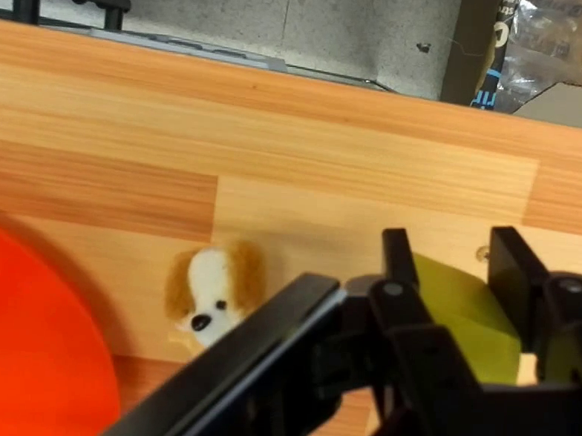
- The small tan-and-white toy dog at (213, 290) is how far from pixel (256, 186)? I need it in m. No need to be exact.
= 0.05
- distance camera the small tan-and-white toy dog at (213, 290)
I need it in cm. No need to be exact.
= 21
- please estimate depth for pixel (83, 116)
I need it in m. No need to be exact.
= 0.23
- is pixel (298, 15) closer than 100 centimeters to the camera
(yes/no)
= Yes.
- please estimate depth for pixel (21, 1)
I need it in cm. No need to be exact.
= 39
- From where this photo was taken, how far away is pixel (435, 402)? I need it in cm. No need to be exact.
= 8
